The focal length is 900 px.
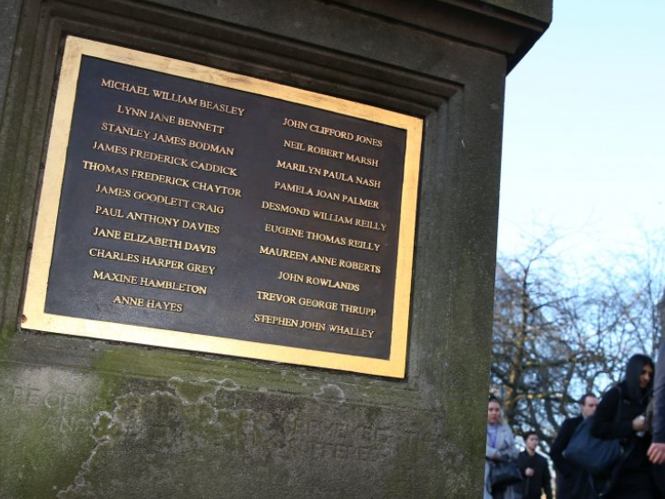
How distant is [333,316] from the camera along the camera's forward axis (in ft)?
14.7

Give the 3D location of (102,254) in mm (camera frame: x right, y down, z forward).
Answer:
(-1075, 23, 4173)

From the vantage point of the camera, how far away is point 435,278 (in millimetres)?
4583

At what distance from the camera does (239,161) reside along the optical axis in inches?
177

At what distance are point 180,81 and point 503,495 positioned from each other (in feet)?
24.7

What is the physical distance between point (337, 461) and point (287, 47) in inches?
81.3

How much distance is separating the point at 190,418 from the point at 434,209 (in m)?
1.67

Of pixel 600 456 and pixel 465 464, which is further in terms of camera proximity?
pixel 600 456

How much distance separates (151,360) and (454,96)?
214cm

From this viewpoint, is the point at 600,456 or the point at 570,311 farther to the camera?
the point at 570,311

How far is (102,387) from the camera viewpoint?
391cm

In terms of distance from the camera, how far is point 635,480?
6643 millimetres

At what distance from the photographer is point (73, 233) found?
4.16m

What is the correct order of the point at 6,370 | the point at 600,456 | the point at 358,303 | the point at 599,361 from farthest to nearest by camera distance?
the point at 599,361
the point at 600,456
the point at 358,303
the point at 6,370

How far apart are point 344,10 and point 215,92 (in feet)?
2.65

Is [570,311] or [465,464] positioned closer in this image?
[465,464]

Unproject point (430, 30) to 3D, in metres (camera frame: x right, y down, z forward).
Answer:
(0.52, -1.16, 4.79)

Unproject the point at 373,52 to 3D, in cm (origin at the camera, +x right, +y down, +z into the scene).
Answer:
(21, -103, 469)

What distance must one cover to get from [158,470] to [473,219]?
203cm

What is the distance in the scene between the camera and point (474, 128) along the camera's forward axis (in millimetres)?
4823

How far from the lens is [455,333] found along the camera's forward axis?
452 cm

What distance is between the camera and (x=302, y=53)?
4600 millimetres

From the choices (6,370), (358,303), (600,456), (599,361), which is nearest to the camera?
(6,370)
